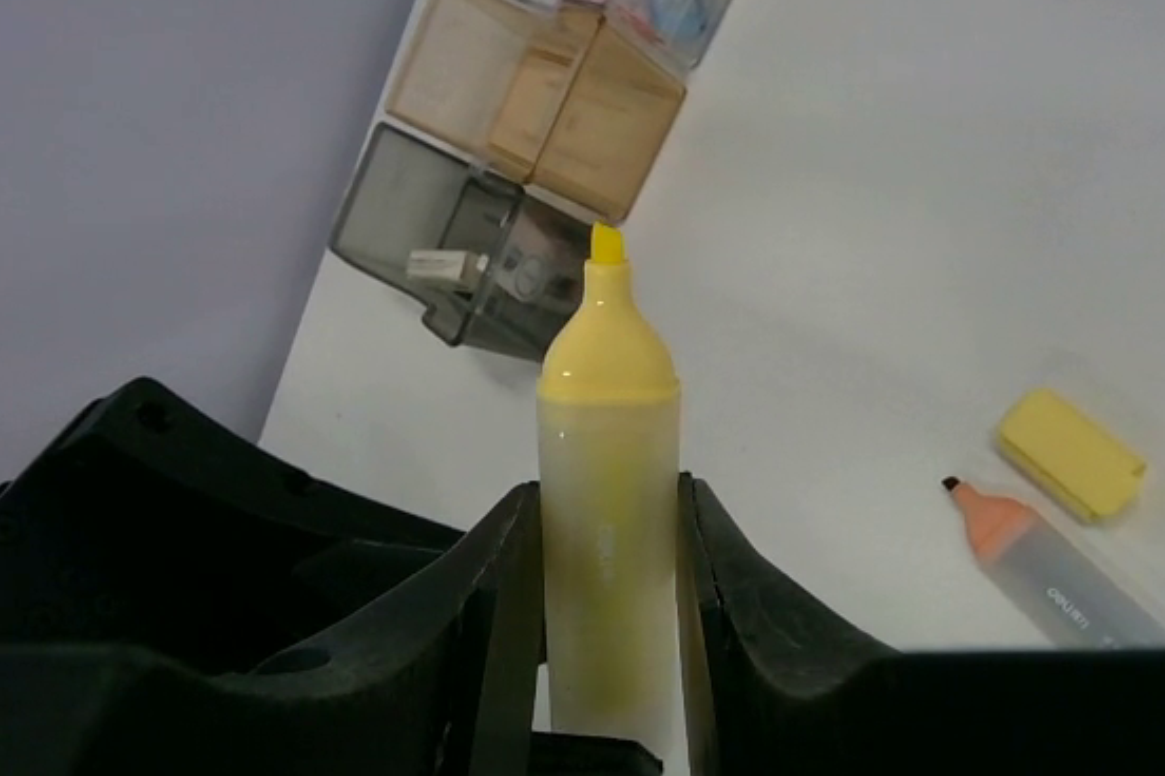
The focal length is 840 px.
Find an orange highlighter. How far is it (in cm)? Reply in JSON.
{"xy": [1043, 572], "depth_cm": 24.3}
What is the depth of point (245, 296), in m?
0.63
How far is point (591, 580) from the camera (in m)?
0.14
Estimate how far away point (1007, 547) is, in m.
0.25
